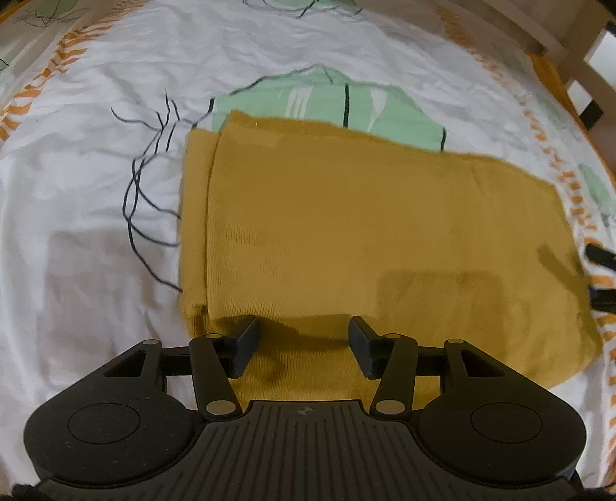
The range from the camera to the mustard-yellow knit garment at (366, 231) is 7.2 in.
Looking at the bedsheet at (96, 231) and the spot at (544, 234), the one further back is the spot at (544, 234).
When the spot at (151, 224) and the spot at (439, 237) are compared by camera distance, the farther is the spot at (439, 237).
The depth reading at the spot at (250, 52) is 11.1 in.
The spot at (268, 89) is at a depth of 9.4 in.
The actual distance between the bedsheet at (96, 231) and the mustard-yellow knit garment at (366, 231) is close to 7.1 in.
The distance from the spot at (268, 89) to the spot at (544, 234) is 12.4 in.
